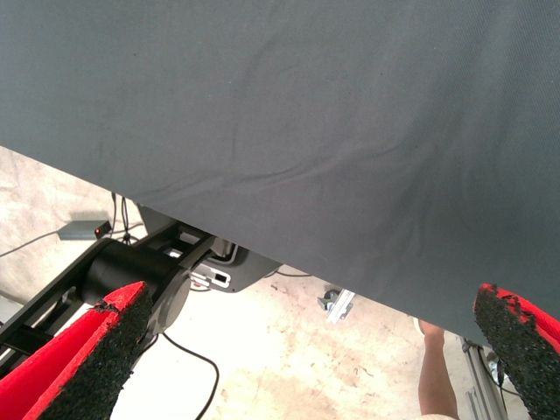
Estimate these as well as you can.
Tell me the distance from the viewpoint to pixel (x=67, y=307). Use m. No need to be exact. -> approx. 0.55 meters
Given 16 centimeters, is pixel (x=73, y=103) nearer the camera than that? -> no
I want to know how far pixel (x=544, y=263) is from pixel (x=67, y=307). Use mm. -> approx. 647 millimeters
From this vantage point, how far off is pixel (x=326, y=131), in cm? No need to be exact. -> approx. 26 centimeters
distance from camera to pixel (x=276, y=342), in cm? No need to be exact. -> approx. 177 centimeters
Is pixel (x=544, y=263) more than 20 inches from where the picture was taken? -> no
